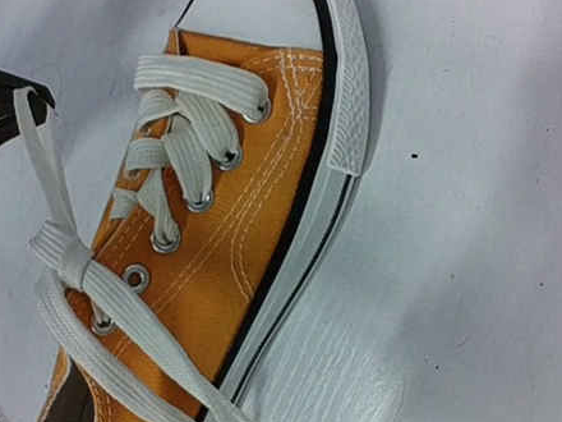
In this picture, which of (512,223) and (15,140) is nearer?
(512,223)

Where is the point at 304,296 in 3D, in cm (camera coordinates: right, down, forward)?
(0.9, 3.2, 16.3)

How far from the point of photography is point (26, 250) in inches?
10.53

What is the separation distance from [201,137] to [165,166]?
0.64 inches

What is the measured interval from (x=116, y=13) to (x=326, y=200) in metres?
0.203

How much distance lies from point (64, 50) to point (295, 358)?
0.864 ft

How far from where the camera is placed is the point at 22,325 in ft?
0.862

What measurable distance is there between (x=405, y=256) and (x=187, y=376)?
0.083 metres

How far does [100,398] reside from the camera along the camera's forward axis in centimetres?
13.3

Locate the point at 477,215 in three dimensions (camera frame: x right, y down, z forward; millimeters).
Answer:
(65, 1, 136)

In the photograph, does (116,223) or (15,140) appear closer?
(116,223)

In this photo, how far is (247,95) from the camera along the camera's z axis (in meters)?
0.128

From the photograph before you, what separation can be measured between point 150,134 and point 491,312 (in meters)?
0.127

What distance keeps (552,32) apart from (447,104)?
0.049m

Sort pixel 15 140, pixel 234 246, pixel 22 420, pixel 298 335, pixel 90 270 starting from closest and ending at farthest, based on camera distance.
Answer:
pixel 90 270 < pixel 234 246 < pixel 298 335 < pixel 22 420 < pixel 15 140

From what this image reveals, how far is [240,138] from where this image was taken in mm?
137

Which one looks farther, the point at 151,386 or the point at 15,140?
the point at 15,140

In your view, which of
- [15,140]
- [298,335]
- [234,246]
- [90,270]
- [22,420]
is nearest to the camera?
[90,270]

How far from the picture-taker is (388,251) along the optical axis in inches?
5.88

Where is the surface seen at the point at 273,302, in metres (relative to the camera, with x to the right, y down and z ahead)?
(-0.002, 0.031, 0.150)

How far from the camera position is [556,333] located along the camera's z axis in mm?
117

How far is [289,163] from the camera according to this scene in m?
0.136

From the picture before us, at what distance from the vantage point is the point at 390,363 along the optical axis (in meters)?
0.143
